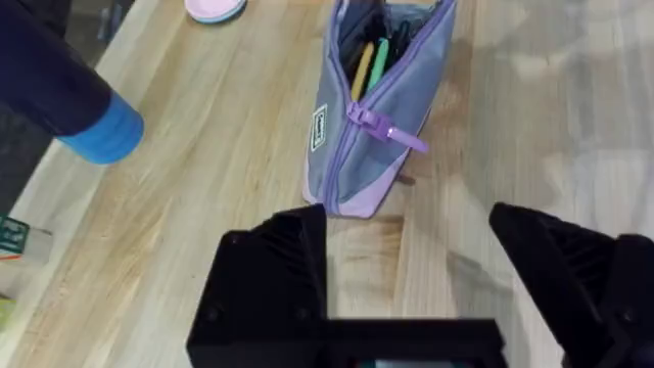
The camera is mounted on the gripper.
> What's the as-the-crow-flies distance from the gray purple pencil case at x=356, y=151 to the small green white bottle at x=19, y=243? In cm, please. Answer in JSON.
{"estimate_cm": 31.4}
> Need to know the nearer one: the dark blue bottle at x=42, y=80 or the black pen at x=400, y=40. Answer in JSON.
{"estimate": "dark blue bottle"}
